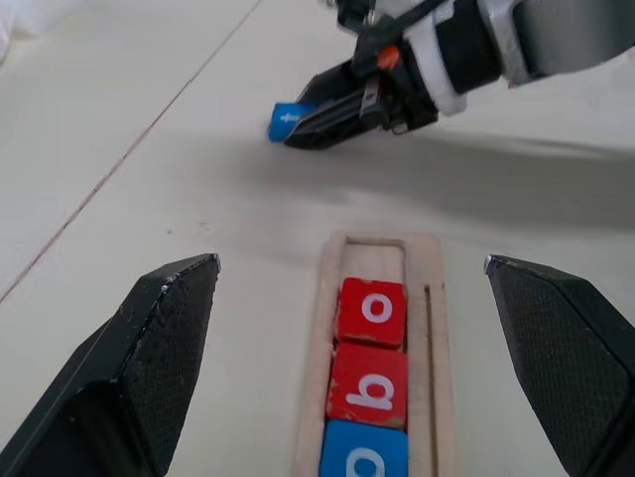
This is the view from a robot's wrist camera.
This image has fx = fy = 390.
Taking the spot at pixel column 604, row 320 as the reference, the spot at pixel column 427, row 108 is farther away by 15.9 centimetres.
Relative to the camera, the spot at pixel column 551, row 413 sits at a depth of 7.4 centimetres.
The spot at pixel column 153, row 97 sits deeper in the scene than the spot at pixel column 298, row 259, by 10.3 centimetres.
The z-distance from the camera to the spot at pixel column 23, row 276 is 21.3 centimetres.
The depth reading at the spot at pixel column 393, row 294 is 18.3 centimetres.
